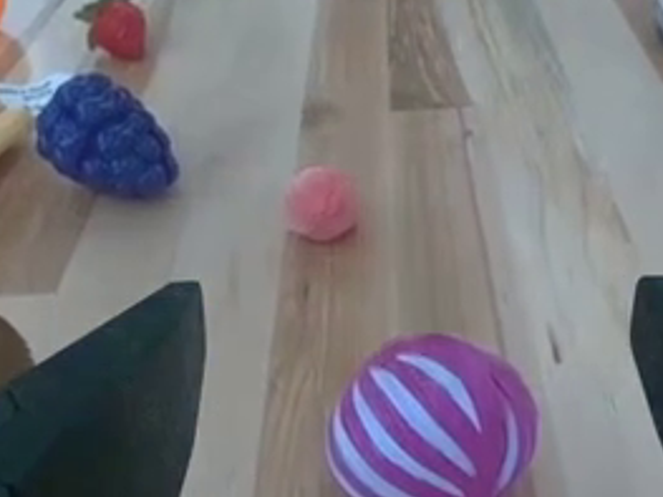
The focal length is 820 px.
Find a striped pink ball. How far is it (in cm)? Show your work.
Location: (434, 430)
Opposite edges: (346, 389), (520, 476)
Span in pixels = √((520 − 346)² + (476 − 389)²) = 195 px
Actual span ≈ 4.7 cm
Distance from the camera = focal length × actual span / span in pixels = 820 × 4.7 / 195 = 19.8 cm
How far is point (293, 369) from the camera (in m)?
0.270
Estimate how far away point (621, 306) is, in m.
0.278
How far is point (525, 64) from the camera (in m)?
0.423
